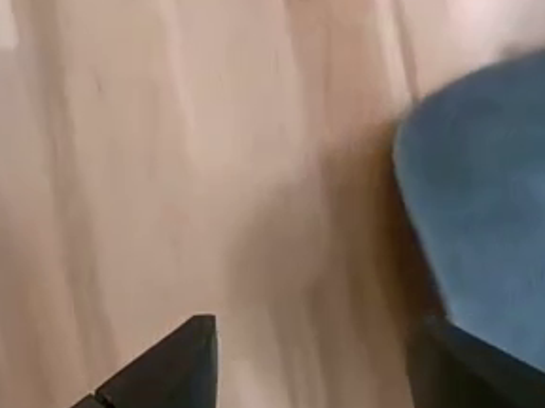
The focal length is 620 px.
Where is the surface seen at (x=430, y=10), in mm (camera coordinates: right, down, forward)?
(60, -74, 239)

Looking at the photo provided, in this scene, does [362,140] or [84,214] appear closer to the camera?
[84,214]

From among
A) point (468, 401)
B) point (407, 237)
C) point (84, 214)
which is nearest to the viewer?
point (468, 401)

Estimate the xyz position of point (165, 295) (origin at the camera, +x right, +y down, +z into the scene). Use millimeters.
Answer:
(-33, 28, 185)

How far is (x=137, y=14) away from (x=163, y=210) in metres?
0.062

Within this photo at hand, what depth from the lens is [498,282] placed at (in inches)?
7.28

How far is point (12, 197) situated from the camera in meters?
0.172

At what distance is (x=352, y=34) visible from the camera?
0.224 metres

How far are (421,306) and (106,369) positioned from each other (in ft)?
0.366

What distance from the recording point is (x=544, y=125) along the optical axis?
20.8 cm

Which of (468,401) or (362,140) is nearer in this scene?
(468,401)

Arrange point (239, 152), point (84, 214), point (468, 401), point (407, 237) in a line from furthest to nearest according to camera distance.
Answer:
point (407, 237)
point (239, 152)
point (84, 214)
point (468, 401)

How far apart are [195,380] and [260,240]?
0.120m

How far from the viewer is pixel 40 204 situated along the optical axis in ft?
0.575

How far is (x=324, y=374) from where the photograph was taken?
0.202 m

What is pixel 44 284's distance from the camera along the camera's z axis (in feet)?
0.566

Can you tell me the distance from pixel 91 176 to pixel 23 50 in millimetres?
41

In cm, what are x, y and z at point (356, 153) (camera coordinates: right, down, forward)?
(3.0, -1.7, 21.8)

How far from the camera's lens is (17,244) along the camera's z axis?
0.171m

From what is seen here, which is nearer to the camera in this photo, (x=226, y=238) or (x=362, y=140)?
(x=226, y=238)

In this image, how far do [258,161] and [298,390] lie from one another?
7.6 cm

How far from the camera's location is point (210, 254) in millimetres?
193

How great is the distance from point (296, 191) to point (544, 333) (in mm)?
89
